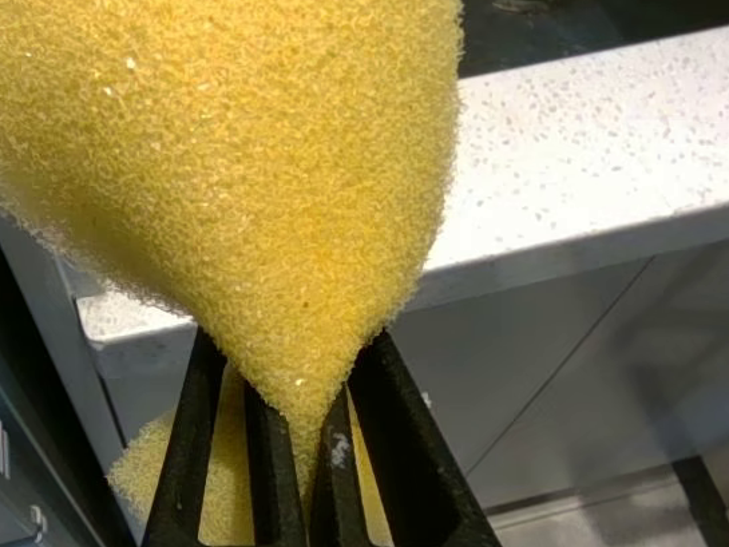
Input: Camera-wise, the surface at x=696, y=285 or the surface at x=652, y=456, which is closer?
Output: surface at x=696, y=285
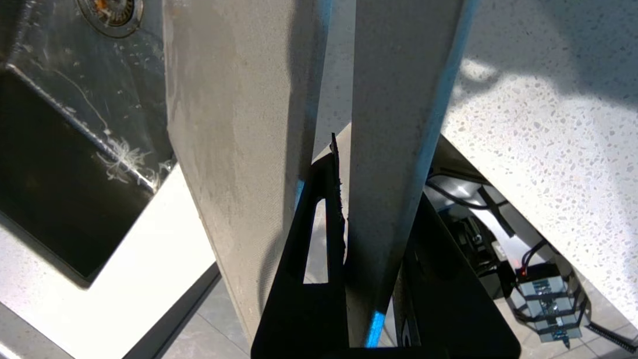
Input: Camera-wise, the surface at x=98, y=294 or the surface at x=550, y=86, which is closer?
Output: surface at x=550, y=86
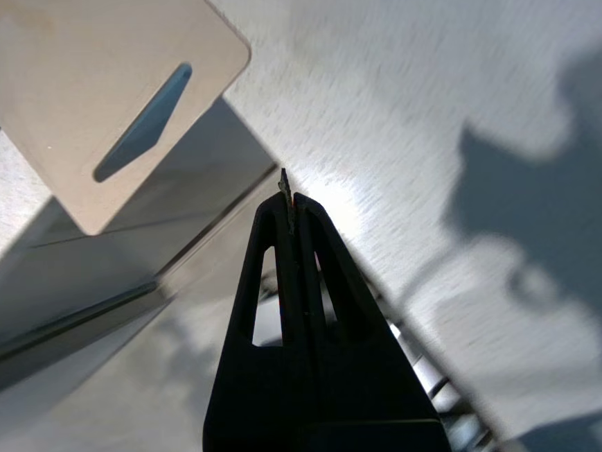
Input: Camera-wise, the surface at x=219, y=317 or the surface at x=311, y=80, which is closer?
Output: surface at x=311, y=80
